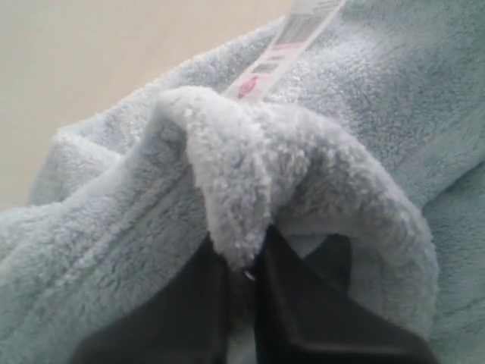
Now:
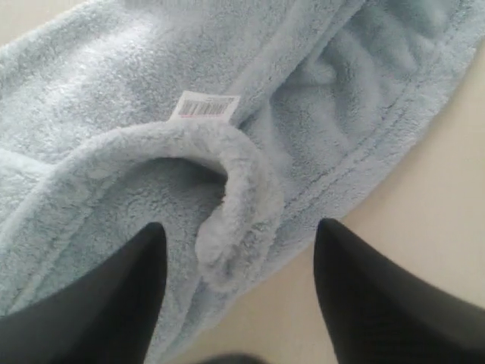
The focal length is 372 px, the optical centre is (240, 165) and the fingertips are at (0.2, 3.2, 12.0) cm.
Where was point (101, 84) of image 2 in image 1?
[321, 98]
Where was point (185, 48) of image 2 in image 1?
[416, 67]
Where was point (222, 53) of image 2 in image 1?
[457, 78]
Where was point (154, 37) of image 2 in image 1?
[381, 52]
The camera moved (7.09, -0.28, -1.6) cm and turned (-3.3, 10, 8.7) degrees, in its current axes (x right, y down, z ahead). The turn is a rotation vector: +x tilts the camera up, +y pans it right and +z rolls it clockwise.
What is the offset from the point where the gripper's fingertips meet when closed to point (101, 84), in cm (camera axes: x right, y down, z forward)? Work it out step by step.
In image 1: (321, 98)
Lens distortion: small
Without the rotation = (321, 98) rotated by (3.3, -10, -8.7) degrees = (243, 71)
Disparity in x = 243 - 101 = 142 px
Pixels from centre = 243 - 240 = 3 px
Depth = (focal length * move right - pixels from centre * move ahead) / disparity = (372 * 7.09 - 3 * (-1.6)) / 142 = (2637.48 - (-4.8)) / 142 = 2642.28 / 142 = 18.6 cm
Right of the camera = (x - centre x) * depth / focal length = (101 - 240) * 18.6 / 372 = -7.0 cm
Down from the camera = (y - centre y) * depth / focal length = (84 - 165) * 18.6 / 372 = -4.1 cm
From the fingertips = (right, down, depth) - fingertips = (-7.0, -4.1, 18.6) - (0.2, 3.2, 12.0) = (-7.2, -7.3, 6.6) cm
Between the fingers? no
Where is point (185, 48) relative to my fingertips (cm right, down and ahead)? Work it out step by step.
In image 1: (416, 67)
Lens distortion: small
Without the rotation = (416, 67) rotated by (3.3, -10, -8.7) degrees = (327, 31)
Disparity in x = 327 - 185 = 142 px
Pixels from centre = 327 - 240 = 87 px
Depth = (focal length * move right - pixels from centre * move ahead) / disparity = (372 * 7.09 - 87 * (-1.6)) / 142 = (2637.48 - (-139.2)) / 142 = 2776.68 / 142 = 19.6 cm
Right of the camera = (x - centre x) * depth / focal length = (185 - 240) * 19.6 / 372 = -2.9 cm
Down from the camera = (y - centre y) * depth / focal length = (48 - 165) * 19.6 / 372 = -6.2 cm
From the fingertips = (right, down, depth) - fingertips = (-2.9, -6.2, 19.6) - (0.2, 3.2, 12.0) = (-3.1, -9.4, 7.6) cm
Between the fingers? no
